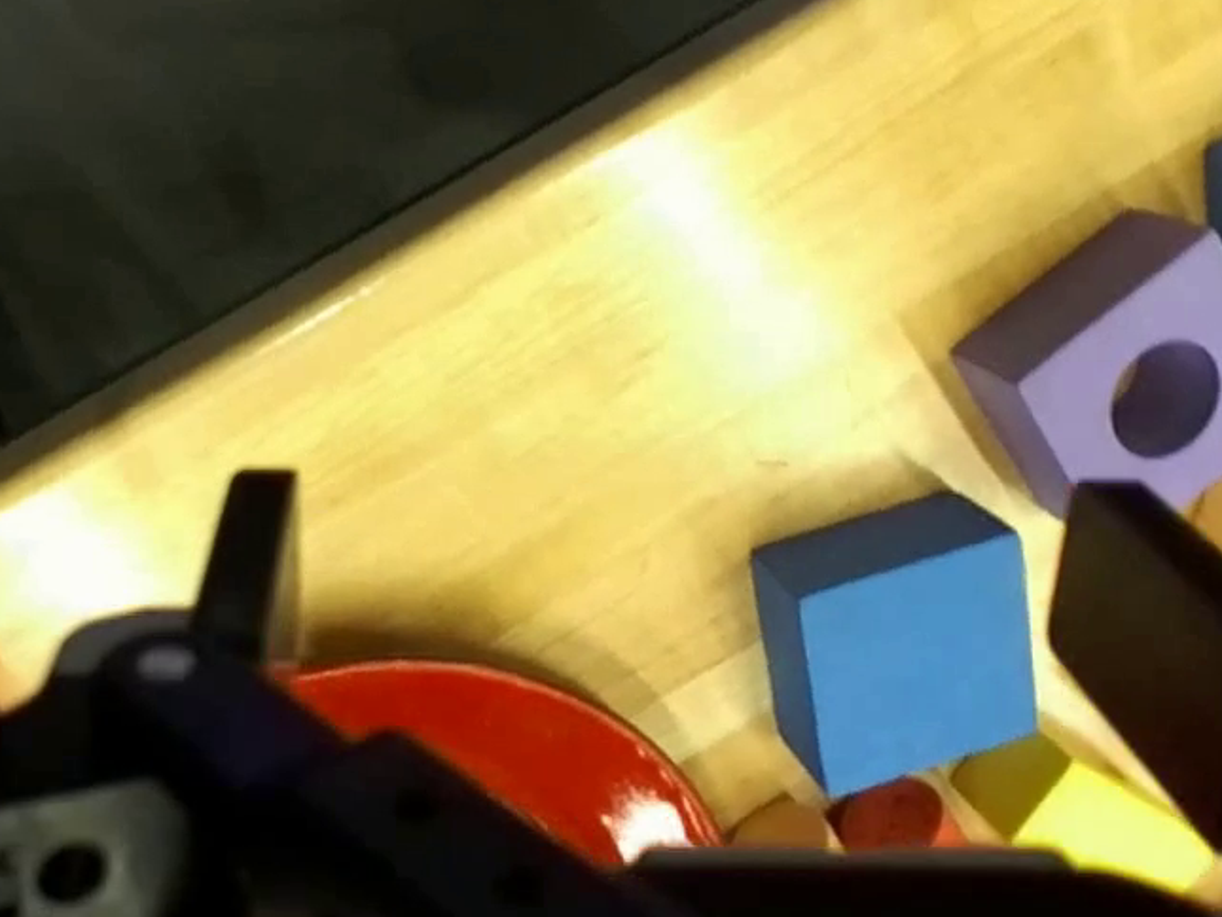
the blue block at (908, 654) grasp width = 8.4 centimetres
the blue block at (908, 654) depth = 44.0 centimetres
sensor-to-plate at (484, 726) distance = 44.5 centimetres
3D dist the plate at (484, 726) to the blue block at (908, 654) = 13.6 centimetres
